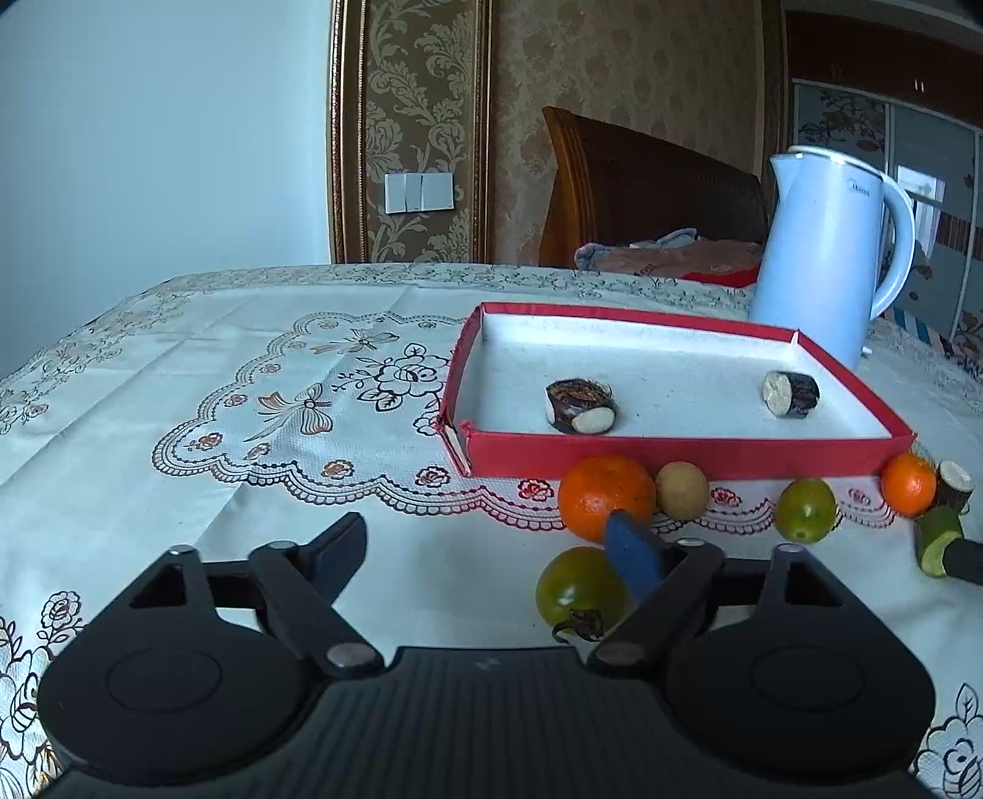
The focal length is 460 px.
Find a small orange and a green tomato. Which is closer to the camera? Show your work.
Small orange: at (606, 484), depth: about 19.0 cm
Green tomato: at (582, 595), depth: about 14.5 cm
Depths: 14.5 < 19.0
Closer: green tomato
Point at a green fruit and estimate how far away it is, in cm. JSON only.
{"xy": [806, 506], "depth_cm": 18.1}
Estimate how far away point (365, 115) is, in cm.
79.1
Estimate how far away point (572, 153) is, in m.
1.126
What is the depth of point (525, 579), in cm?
18.1
